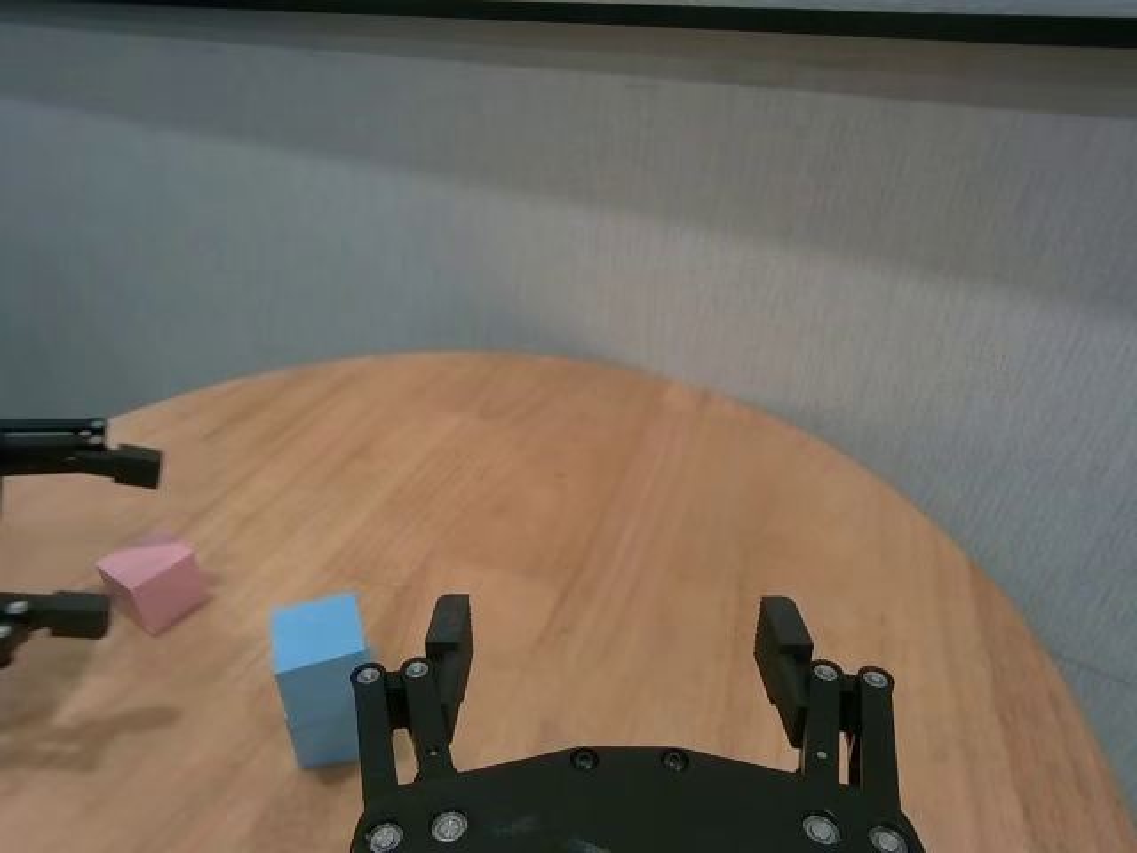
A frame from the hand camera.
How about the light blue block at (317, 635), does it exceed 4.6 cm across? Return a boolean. False
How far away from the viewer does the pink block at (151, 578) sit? 30.9 cm
